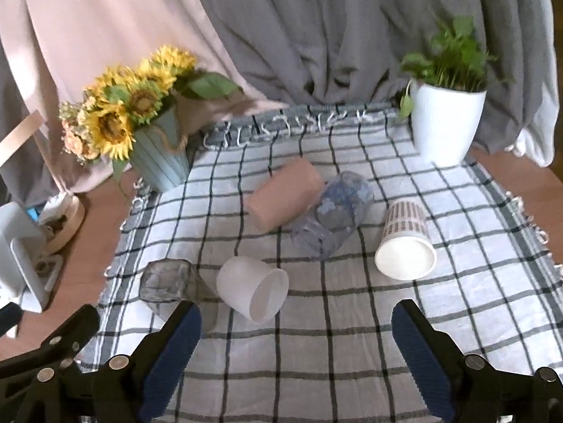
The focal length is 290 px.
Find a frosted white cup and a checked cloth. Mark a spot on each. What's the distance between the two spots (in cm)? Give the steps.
Frosted white cup: at (254, 287), depth ≈ 28.4 cm
Checked cloth: at (316, 384), depth ≈ 26.7 cm
Difference in the image plane ≈ 12.0 cm
Depth difference = 28.4 - 26.7 = 1.7 cm
Distance = √(difference in the image plane² + depth difference²) = √(12.0² + 1.7²) = 12.1 cm
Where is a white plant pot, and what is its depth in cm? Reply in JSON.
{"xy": [445, 117], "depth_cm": 39.1}
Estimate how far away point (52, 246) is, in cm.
46.7
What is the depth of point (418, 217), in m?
0.328
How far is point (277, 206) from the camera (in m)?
0.391
